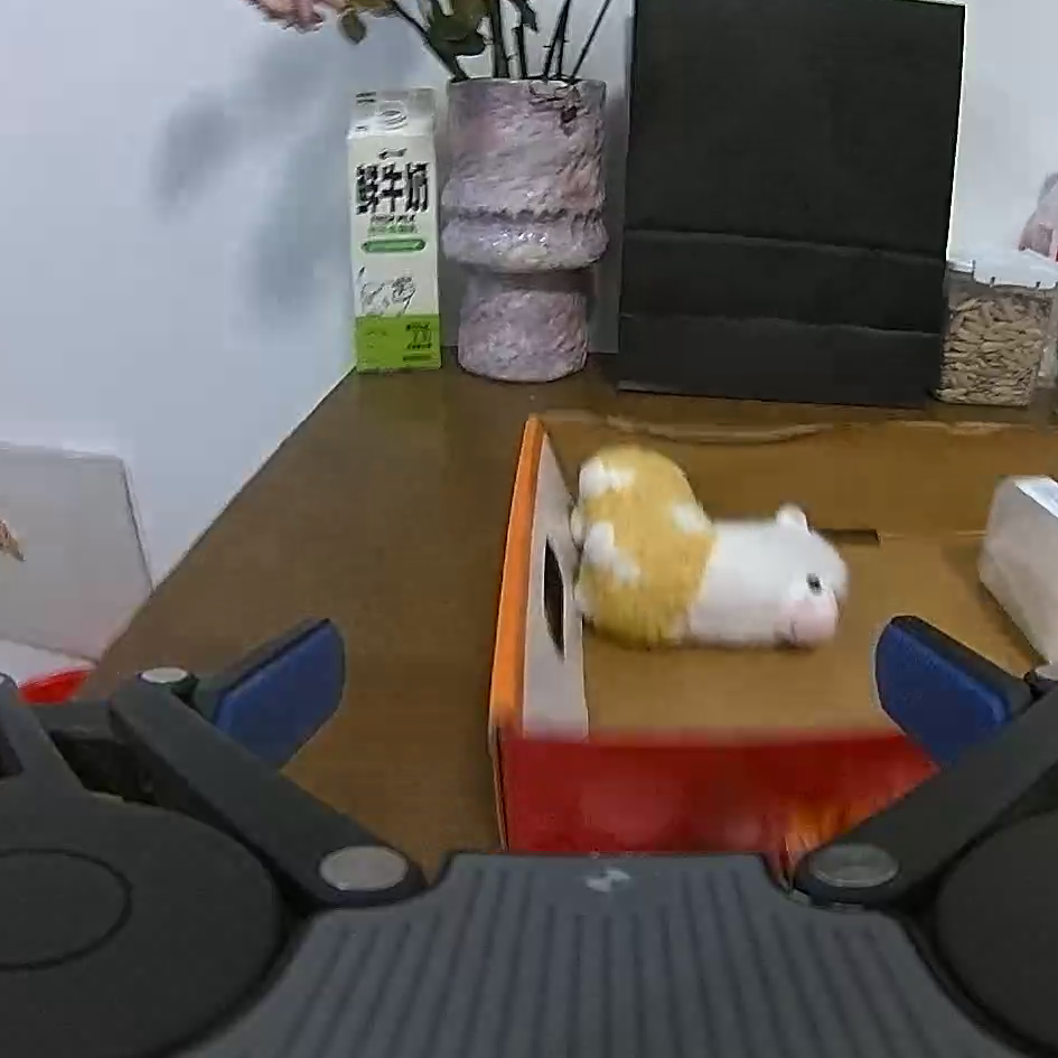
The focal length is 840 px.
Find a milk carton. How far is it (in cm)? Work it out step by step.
Location: (393, 234)
Edge pixels: (350, 231), (438, 230)
Span in pixels = sqrt((438 - 350)^2 + (231 - 230)^2) = 88 px
Real span: about 7.3 cm
Depth = focal length * real span / span in pixels = 840 * 7.3 / 88 = 69.7 cm
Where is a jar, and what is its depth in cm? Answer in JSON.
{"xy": [993, 330], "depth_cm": 64.4}
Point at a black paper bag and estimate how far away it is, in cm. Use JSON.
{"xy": [790, 194], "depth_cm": 61.6}
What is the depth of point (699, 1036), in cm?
4.2
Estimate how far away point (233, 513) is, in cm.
46.1
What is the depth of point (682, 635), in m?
0.351
